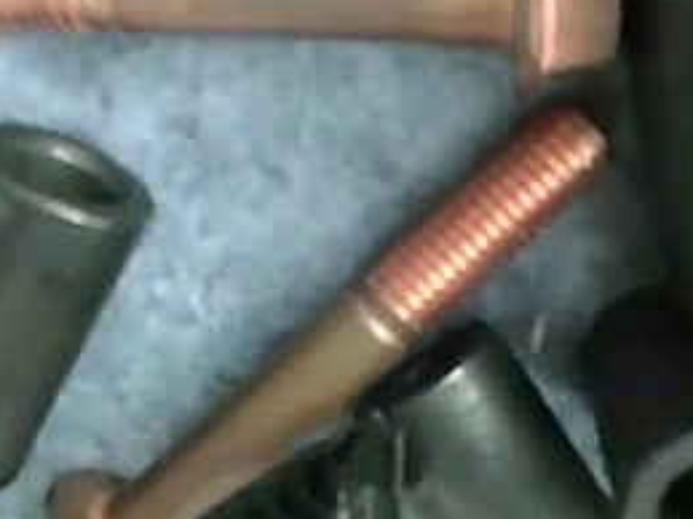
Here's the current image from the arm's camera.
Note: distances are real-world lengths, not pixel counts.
The spot at pixel x=354, y=359 and the spot at pixel x=279, y=14 are 3.4 cm apart.
The straight-line distance between the spot at pixel x=338, y=290 and the spot at pixel x=81, y=124 is 2.9 cm.
The scene depth at the spot at pixel x=349, y=399 is 12.1 cm.
The range from the camera to the spot at pixel x=81, y=124 is 11.9 cm.
distance from the spot at pixel x=252, y=421 to the spot at pixel x=113, y=180 is roughly 2.7 cm
